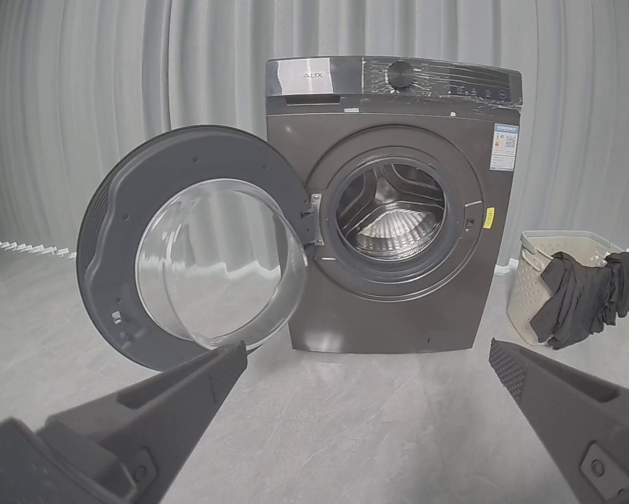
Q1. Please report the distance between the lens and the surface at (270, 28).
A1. 87.0 cm

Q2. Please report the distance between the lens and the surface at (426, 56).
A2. 80.7 cm

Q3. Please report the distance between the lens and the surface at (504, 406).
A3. 56.1 cm

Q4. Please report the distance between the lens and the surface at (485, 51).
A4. 72.3 cm

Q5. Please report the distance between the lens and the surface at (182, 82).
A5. 98.0 cm

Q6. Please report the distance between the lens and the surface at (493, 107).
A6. 42.6 cm

